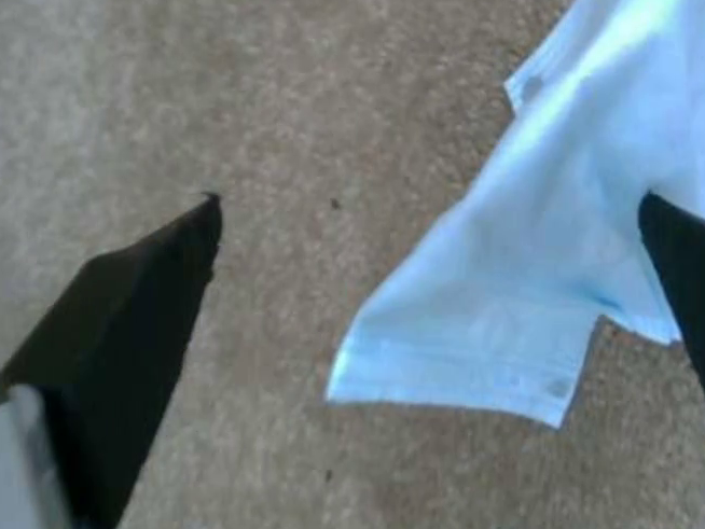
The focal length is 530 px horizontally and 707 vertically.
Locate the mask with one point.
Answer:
[616, 189]

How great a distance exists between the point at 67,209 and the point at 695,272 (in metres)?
0.28

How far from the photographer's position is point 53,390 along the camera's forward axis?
7.6 cm

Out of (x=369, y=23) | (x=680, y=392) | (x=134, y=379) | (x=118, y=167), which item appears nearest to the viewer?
(x=134, y=379)

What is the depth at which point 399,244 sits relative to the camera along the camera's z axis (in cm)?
19.5

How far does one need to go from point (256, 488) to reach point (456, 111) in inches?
5.51

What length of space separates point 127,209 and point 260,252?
0.08m

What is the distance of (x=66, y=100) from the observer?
0.941 ft

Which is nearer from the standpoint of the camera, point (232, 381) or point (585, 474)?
point (585, 474)

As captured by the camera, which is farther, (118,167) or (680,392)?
(118,167)

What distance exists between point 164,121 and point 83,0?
3.19 inches

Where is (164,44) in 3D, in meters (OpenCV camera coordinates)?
(-0.090, -0.080, 0.255)

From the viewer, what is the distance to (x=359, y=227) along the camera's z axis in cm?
20.4

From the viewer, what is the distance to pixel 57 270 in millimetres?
286

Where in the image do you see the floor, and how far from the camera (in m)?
[197, 49], 0.245 m

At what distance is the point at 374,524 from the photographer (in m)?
0.20

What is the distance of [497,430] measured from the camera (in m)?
0.18

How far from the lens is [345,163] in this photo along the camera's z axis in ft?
0.68

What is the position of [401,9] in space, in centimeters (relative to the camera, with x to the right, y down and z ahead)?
(1.9, -7.4, 19.7)
